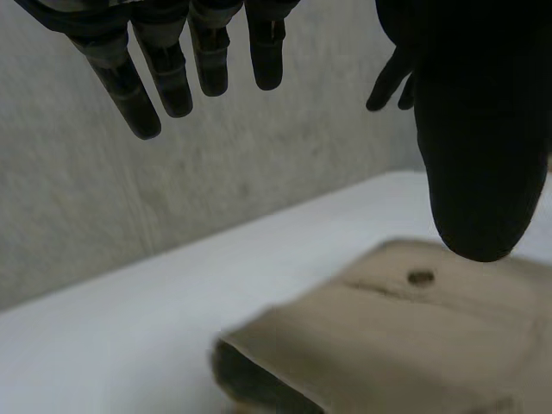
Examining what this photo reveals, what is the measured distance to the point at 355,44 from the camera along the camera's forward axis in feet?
2.63

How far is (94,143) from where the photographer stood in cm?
57.3

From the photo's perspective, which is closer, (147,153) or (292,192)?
(147,153)

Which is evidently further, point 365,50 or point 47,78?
point 365,50

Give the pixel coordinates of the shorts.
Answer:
[406,345]

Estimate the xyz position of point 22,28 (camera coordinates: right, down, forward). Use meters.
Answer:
(-0.380, -0.271, 0.503)

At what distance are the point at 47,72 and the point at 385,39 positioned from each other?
74.0 centimetres

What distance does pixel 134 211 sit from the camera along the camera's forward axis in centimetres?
62.4

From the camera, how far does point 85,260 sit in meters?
0.59

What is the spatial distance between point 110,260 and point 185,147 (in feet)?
0.82

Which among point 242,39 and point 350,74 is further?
point 350,74

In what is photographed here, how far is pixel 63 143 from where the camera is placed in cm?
55.1

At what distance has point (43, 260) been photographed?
1.850 feet

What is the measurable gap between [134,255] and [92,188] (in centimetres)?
14.3

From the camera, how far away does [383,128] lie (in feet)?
2.93

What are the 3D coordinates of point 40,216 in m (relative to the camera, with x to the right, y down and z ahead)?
(-0.389, 0.010, 0.553)

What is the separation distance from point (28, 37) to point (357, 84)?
656 millimetres

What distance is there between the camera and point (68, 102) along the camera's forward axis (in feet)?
1.79
